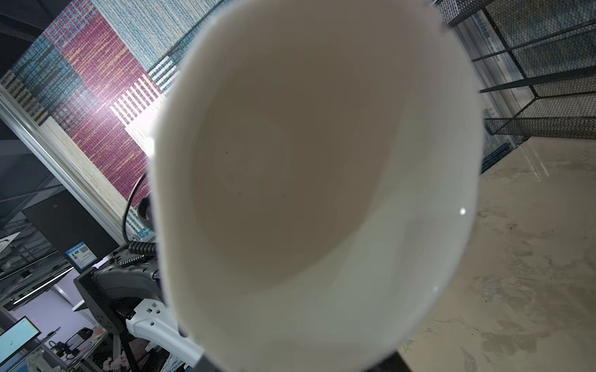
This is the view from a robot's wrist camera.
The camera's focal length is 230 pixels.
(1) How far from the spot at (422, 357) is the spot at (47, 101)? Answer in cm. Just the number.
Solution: 98.8
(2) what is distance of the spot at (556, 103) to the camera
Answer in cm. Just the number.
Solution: 47.7
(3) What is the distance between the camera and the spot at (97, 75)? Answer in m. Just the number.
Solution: 0.600
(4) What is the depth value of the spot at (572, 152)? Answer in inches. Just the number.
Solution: 17.9
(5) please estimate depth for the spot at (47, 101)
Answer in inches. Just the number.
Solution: 24.1
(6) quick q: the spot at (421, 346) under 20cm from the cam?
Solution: Nope
